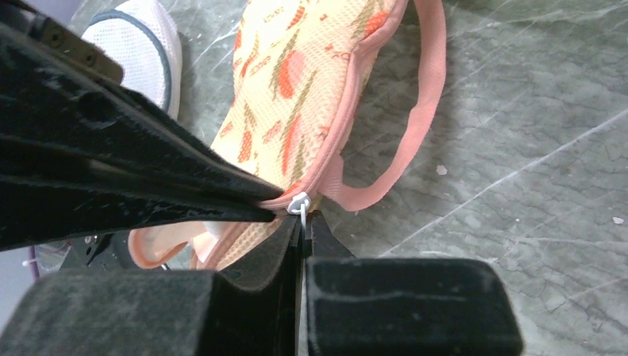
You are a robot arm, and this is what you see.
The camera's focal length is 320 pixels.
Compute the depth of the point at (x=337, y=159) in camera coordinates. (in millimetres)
143 millimetres.
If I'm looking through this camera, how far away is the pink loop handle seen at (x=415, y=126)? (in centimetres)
22.9 centimetres.
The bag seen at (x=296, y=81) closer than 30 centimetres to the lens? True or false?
True.
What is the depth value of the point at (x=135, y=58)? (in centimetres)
32.8 centimetres.
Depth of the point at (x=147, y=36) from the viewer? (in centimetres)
31.6 centimetres.
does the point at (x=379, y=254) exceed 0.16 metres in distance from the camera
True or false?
True.
